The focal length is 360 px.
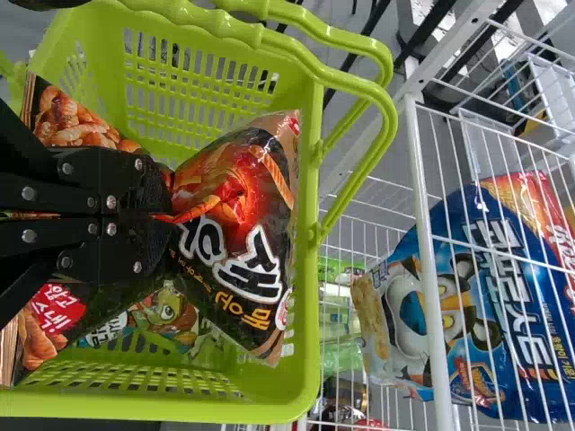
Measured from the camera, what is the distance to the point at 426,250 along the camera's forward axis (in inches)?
11.93

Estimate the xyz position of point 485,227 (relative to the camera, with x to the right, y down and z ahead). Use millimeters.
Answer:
(229, 17, 416)

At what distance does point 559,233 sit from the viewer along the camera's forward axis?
1.311 ft

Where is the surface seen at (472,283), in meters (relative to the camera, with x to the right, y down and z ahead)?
(0.213, 0.083, 0.415)

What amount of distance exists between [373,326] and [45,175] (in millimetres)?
485

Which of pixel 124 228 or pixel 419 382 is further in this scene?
pixel 419 382

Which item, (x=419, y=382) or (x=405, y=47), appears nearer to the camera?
(x=419, y=382)

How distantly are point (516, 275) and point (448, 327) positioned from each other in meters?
0.096

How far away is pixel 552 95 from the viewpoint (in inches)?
61.08

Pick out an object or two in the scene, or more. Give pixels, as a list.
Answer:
- black snack bag [261, 270]
- green bag [166, 314]

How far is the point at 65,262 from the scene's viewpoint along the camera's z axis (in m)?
0.111

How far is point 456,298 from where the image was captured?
0.422 m

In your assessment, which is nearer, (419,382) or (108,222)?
(108,222)

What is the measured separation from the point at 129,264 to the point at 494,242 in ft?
1.311

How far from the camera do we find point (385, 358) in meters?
0.483

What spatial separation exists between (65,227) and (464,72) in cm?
270.7

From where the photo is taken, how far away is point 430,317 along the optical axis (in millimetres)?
274

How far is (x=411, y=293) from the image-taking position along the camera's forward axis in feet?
1.538
